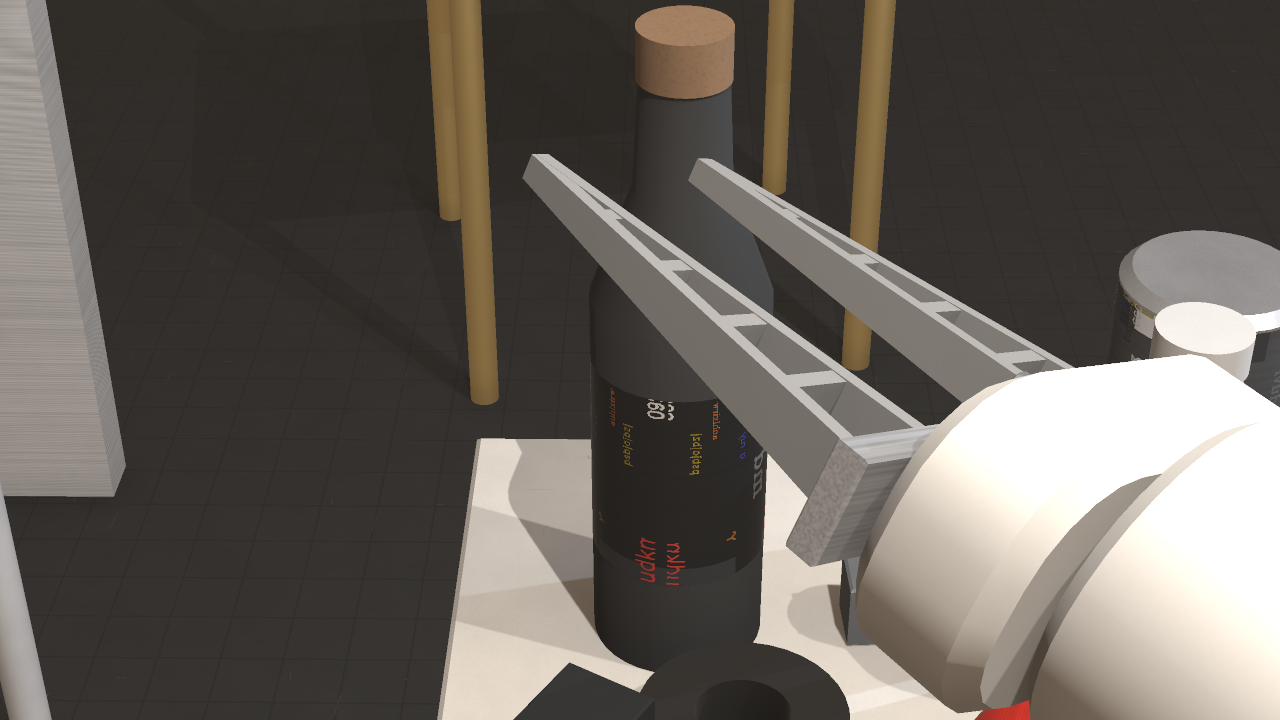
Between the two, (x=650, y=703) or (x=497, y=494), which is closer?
(x=650, y=703)

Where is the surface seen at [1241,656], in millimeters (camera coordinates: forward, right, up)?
(259, 78, -38)

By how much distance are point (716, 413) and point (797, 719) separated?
10.4cm

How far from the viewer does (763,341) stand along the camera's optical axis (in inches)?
12.38

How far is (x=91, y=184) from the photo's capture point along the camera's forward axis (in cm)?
237.9

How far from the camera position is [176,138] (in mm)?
2480

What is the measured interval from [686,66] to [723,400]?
0.303 meters

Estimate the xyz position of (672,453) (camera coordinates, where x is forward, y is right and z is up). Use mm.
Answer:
(650, 11, -30)

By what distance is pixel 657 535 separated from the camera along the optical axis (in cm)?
66.9

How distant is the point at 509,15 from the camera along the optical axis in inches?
110.13

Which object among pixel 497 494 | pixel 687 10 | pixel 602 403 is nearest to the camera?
pixel 687 10

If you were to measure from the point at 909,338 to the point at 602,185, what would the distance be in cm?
204.1

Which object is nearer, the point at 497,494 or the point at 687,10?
the point at 687,10

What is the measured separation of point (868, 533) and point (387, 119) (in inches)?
90.21

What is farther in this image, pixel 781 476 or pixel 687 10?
pixel 781 476

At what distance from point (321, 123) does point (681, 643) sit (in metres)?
1.908

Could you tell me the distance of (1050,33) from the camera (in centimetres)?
274.5

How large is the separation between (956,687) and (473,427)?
169.3 cm

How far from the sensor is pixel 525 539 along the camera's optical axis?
76.6 cm

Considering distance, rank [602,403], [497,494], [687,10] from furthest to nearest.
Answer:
[497,494] > [602,403] > [687,10]

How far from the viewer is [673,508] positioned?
662 mm

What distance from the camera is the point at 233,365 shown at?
2050 mm

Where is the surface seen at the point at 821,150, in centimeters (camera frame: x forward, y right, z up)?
(245.2, 22.2, 25.6)
